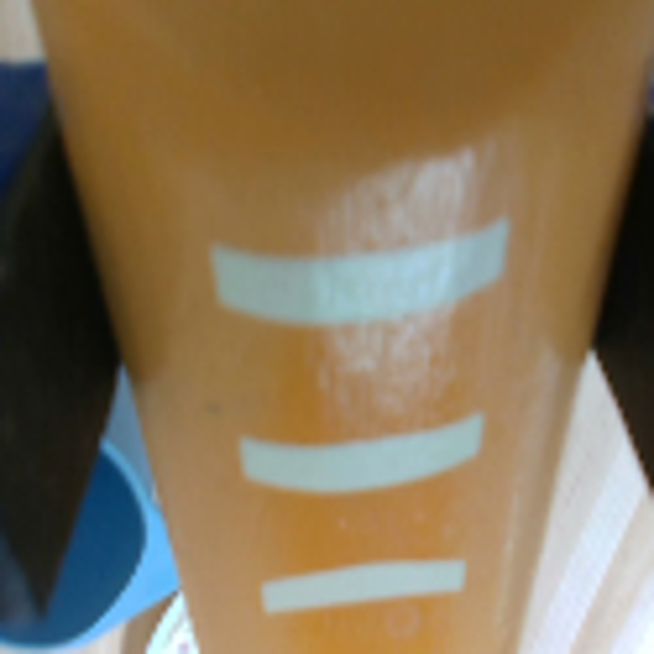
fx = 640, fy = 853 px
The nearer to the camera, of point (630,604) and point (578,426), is point (578,426).
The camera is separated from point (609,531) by 44.9cm.
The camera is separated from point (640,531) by 45.5cm.
